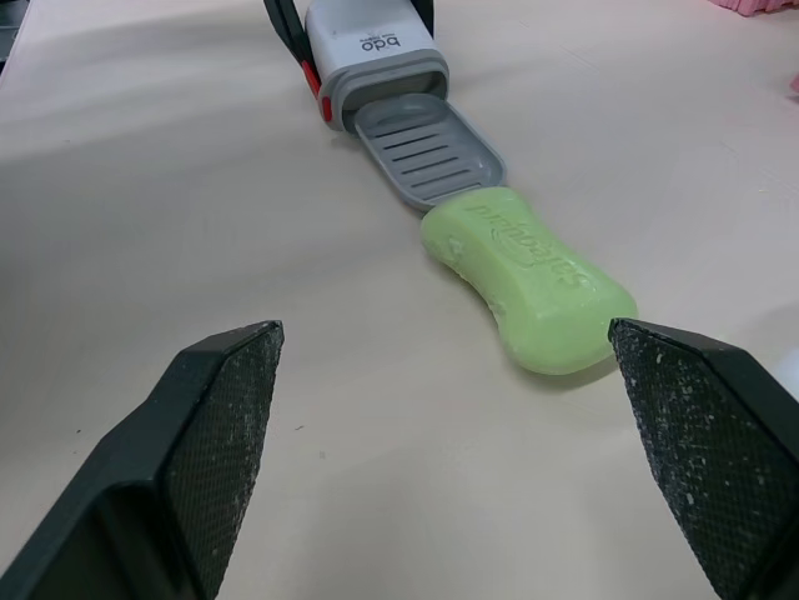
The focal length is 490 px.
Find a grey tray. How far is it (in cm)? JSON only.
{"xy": [422, 144], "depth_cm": 26.2}
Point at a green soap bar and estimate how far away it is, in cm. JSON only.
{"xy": [553, 303], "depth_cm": 16.1}
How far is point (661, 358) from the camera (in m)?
0.084
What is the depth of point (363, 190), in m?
0.245
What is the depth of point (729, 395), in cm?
6.6
